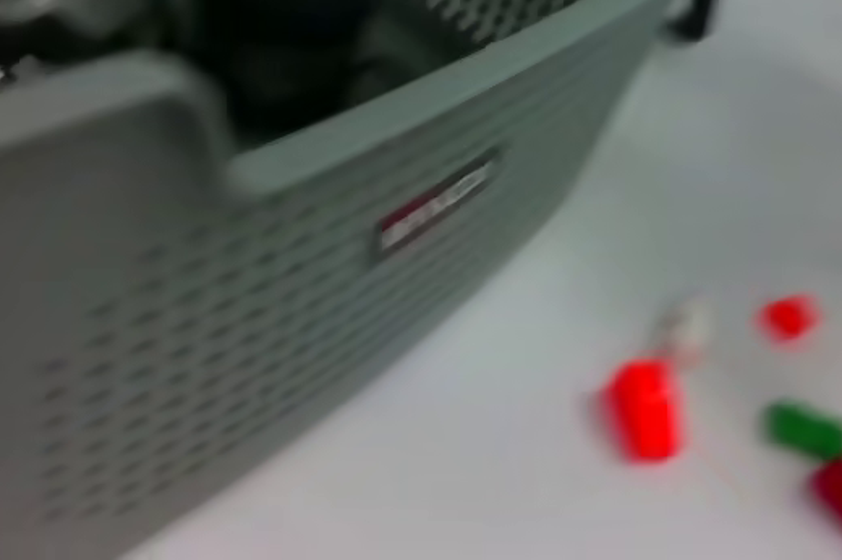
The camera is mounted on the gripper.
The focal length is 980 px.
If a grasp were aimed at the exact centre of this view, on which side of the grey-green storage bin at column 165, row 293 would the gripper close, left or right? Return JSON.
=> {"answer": "right"}
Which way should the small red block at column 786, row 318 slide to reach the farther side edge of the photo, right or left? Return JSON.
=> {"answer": "left"}
